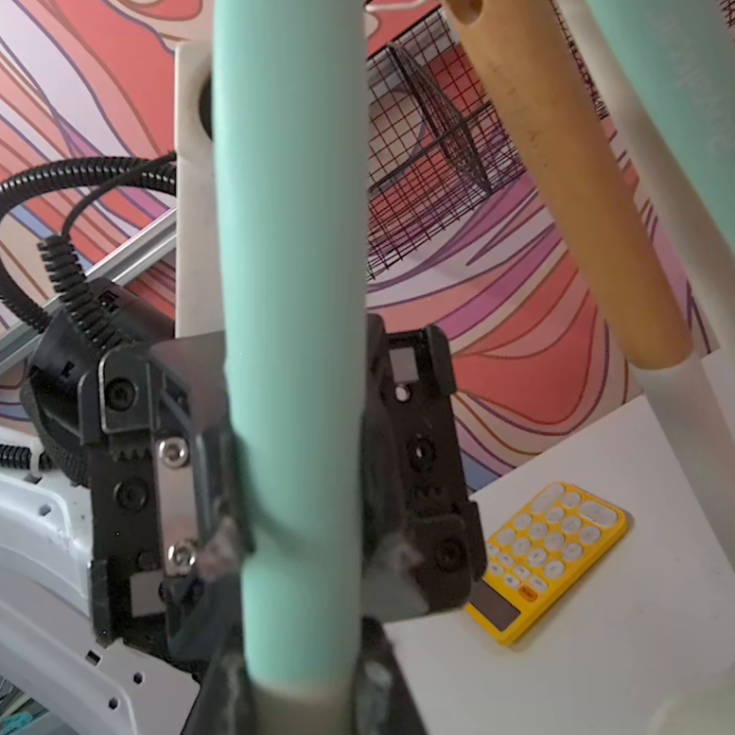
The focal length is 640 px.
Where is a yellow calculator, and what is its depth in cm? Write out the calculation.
Location: (559, 535)
Edge pixels: (474, 618), (597, 496)
Apparent size = √((597 − 474)² + (618 − 496)²) = 173 px
Actual size ≈ 14.0 cm
Distance = focal length × actual size / apparent size = 640 × 14.0 / 173 = 51.8 cm
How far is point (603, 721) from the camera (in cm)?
39.9
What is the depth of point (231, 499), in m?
0.074
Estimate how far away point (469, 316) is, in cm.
65.7
